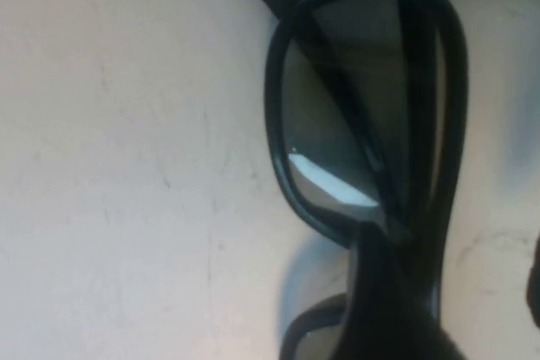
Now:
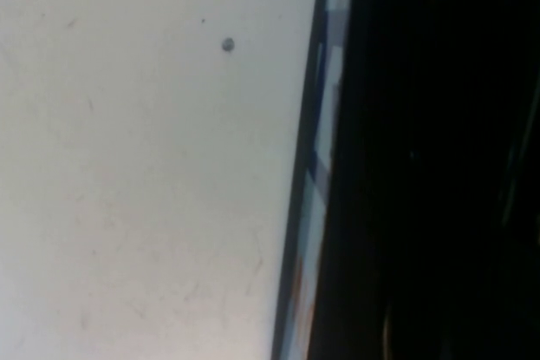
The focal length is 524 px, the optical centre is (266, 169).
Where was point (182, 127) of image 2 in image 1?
out of view
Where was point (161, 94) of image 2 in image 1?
out of view
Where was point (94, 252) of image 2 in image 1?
out of view
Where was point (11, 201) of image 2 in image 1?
out of view
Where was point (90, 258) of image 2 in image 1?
out of view
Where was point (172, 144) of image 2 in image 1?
out of view
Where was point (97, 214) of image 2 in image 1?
out of view
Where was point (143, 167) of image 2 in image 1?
out of view
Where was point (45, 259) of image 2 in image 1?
out of view
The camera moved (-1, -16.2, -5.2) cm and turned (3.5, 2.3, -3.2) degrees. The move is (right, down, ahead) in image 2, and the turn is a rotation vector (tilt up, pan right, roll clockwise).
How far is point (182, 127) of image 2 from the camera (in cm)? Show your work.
In image 1: out of view, so can't triangulate
Depth by eye ≈ 14.3 cm
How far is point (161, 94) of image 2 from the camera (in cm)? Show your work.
In image 1: out of view, so can't triangulate
Depth by eye ≈ 14.1 cm
